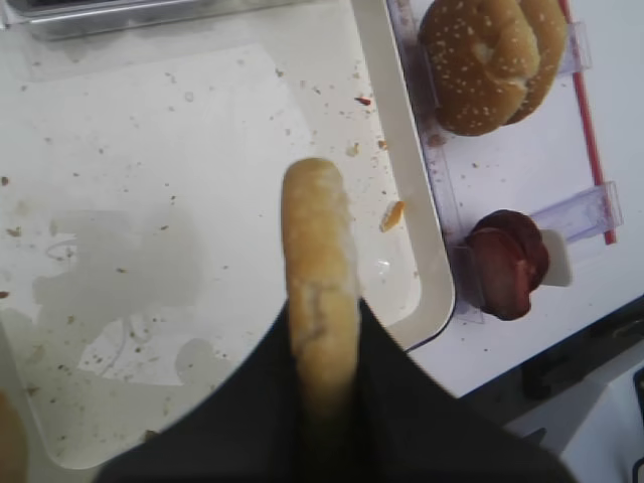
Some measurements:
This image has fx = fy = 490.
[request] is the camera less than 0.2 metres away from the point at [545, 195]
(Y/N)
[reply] N
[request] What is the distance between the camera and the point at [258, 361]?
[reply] 0.086 metres or so.
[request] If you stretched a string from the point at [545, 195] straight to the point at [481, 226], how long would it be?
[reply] Straight line: 0.099 metres.
